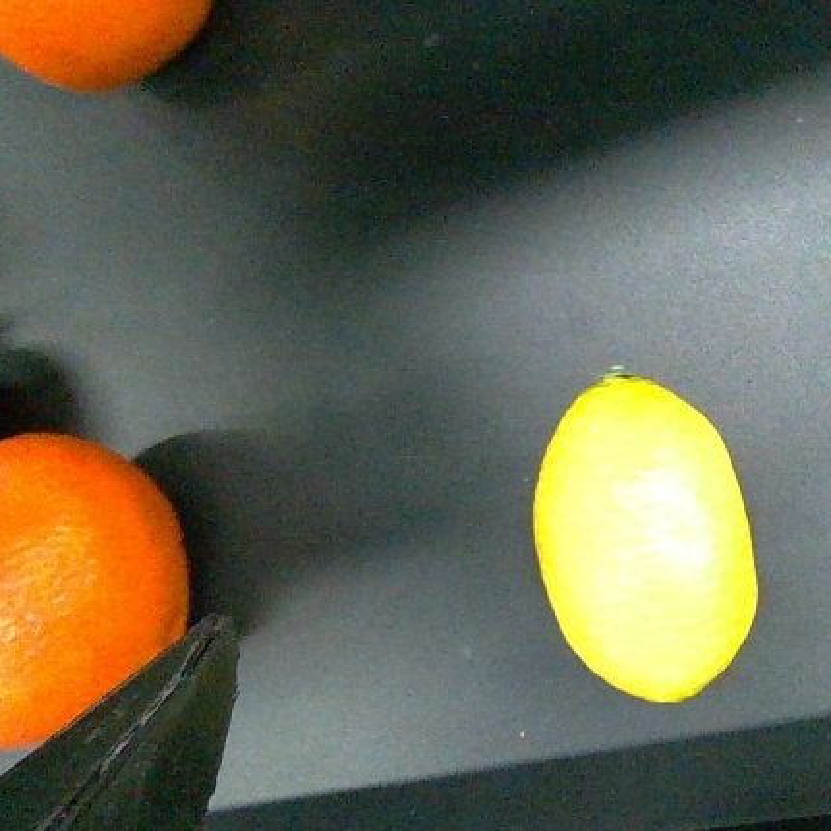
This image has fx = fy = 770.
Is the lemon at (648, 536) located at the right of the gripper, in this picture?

Yep.

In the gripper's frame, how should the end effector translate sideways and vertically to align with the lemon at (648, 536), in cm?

Right by 3.1 centimeters / down by 3.1 centimeters.

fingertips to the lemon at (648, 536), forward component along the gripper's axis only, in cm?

Approx. 7.1 centimeters.

